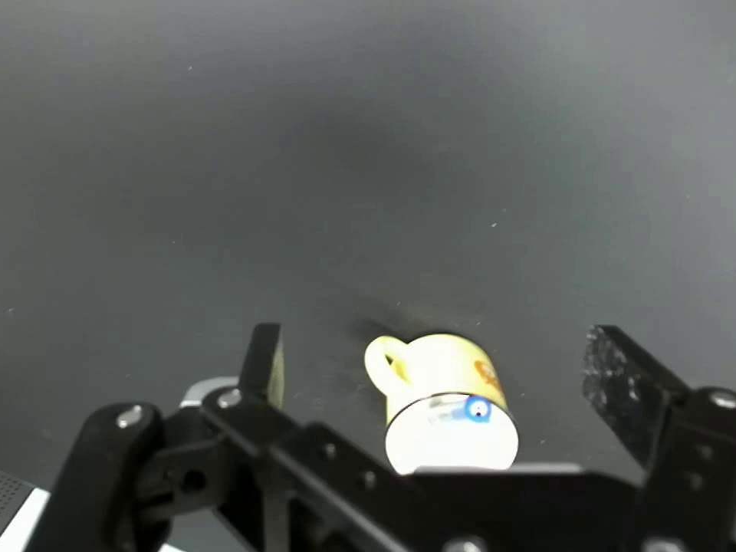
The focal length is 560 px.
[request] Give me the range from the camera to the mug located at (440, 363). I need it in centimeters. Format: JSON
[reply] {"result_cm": 44.0}
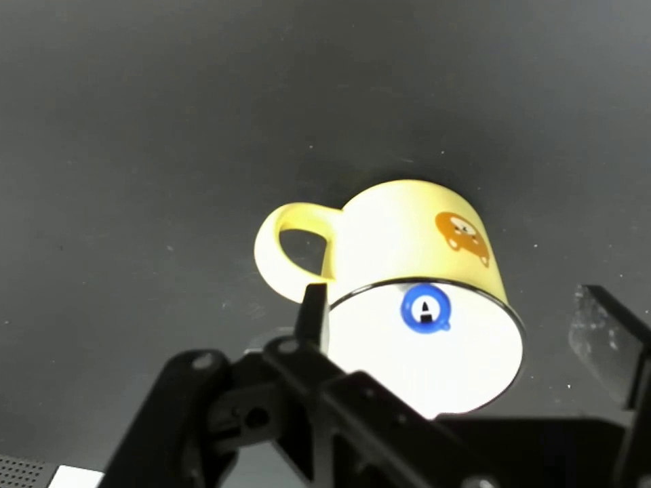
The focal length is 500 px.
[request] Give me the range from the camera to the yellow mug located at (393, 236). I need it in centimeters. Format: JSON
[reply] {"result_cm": 21.7}
